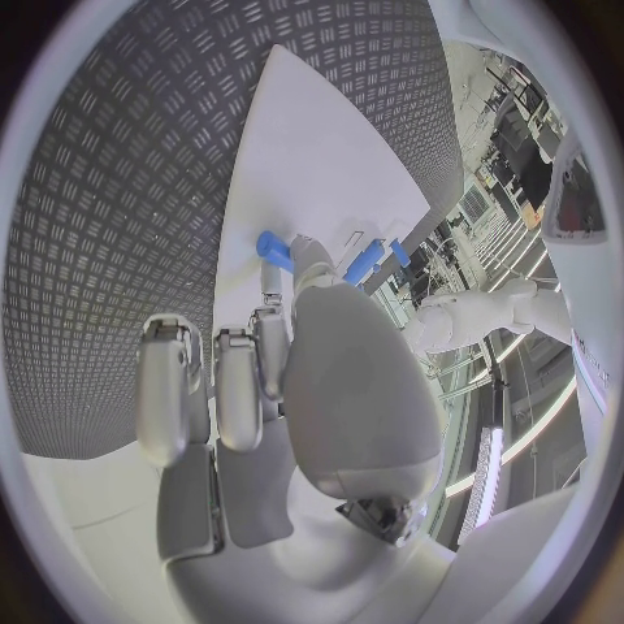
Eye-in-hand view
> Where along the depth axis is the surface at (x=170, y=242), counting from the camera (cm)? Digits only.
7.6
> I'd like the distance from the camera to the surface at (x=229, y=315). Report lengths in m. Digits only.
0.165
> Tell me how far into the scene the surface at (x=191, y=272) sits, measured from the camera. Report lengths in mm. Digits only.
101
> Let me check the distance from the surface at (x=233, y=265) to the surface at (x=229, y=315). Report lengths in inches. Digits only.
2.4
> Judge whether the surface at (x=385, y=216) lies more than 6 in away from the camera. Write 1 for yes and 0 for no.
1
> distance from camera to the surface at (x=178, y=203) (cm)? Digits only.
6.5
